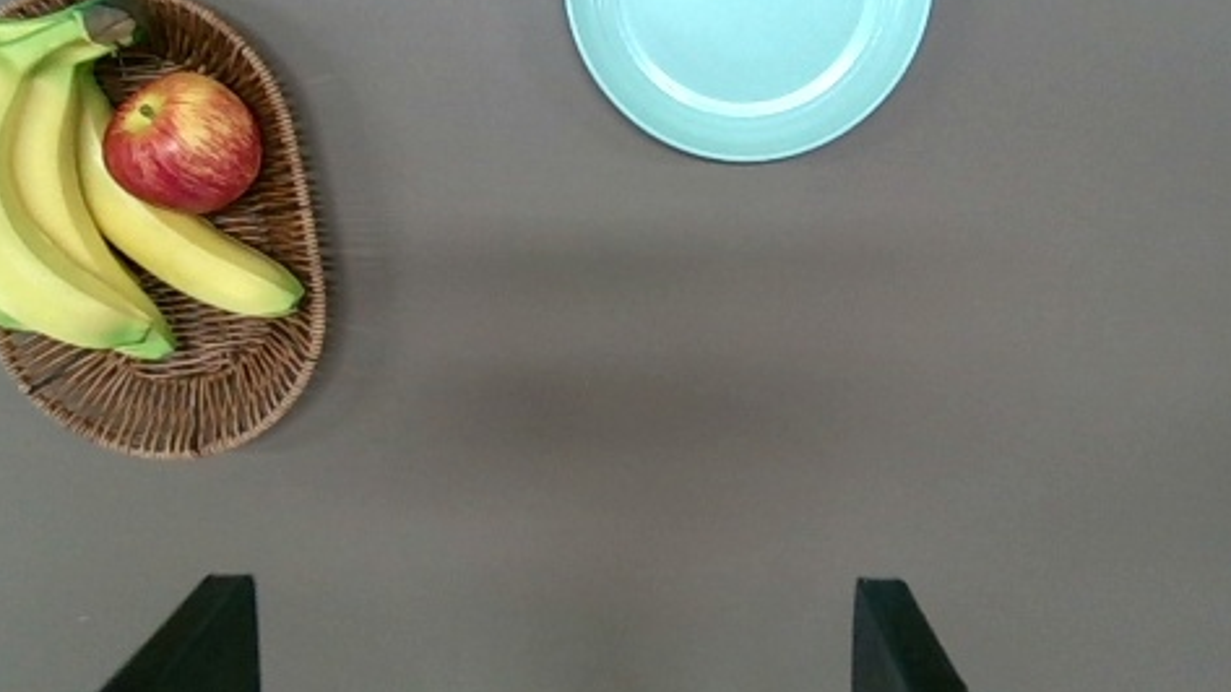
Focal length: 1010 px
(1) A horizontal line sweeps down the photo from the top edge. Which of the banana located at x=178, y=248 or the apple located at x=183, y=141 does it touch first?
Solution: The apple
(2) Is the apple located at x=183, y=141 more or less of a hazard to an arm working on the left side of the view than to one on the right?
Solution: More
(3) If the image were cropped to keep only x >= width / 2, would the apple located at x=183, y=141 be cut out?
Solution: Yes
